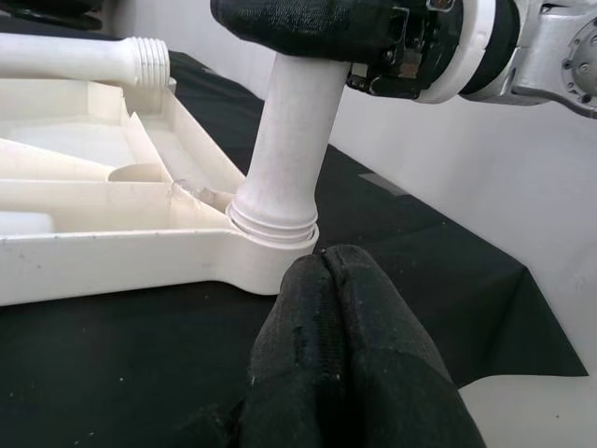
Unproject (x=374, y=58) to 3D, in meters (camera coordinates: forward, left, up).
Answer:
(0.168, -0.032, 0.074)

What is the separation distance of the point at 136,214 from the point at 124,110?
18.7cm

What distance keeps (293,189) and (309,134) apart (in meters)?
0.032

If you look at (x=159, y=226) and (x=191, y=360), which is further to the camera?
(x=159, y=226)

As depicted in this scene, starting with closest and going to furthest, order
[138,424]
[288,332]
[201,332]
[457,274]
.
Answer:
[288,332] → [138,424] → [201,332] → [457,274]

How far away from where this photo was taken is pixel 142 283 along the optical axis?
0.208 meters

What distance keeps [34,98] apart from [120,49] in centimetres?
9.5

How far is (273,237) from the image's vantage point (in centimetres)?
21.7

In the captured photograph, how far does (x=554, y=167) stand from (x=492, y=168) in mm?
56

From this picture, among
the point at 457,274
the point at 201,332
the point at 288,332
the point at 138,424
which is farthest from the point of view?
the point at 457,274

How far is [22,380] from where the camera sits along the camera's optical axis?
0.504ft

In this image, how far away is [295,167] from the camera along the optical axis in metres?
0.203

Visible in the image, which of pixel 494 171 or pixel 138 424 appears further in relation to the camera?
pixel 494 171

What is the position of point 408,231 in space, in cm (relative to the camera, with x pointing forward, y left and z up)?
(38.5, -10.8, -0.6)

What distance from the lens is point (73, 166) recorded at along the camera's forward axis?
21.5cm

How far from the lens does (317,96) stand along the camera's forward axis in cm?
18.3

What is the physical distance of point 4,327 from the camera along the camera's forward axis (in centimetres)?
17.1

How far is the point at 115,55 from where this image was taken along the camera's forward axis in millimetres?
372

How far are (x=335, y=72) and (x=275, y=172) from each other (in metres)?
0.059

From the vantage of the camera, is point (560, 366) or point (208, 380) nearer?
point (208, 380)

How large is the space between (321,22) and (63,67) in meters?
0.311

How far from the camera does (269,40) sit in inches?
6.34

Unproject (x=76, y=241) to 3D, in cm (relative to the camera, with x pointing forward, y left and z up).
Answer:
(17.8, 10.7, -0.8)
